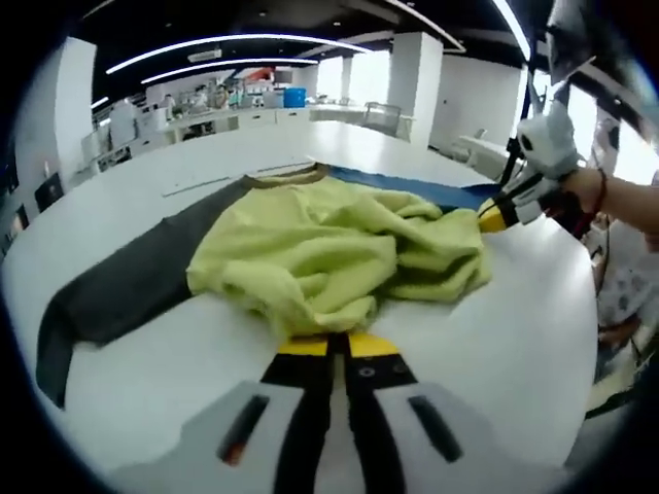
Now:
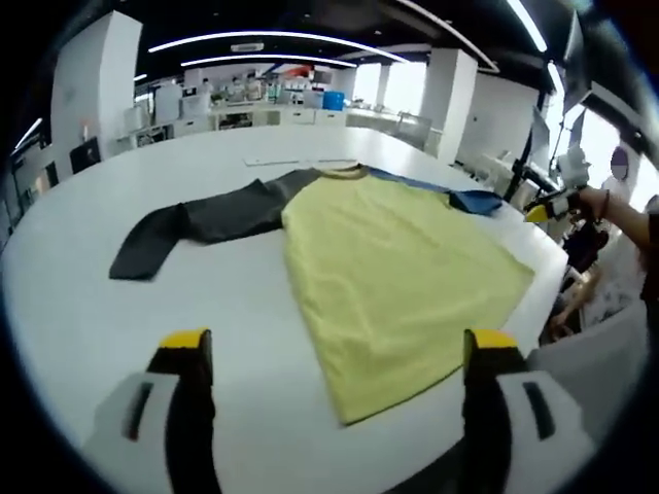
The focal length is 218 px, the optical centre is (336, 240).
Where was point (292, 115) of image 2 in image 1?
[252, 119]
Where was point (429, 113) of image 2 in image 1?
[397, 101]
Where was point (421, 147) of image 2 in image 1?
[393, 134]
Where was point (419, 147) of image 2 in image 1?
[391, 134]
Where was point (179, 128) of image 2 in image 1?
[136, 149]
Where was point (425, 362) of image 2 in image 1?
out of view
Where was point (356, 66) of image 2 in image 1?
[318, 62]
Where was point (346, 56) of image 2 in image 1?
[307, 53]
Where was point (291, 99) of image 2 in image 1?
[254, 103]
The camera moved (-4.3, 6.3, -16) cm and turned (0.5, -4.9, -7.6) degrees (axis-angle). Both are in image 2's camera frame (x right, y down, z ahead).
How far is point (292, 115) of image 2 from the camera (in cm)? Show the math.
Match in image 1: (252, 119)
Lens distortion: too large to triangulate
Depth ≈ 208.4 cm
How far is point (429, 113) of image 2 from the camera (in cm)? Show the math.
Match in image 1: (397, 101)
Lens distortion: too large to triangulate
Depth ≈ 379.8 cm
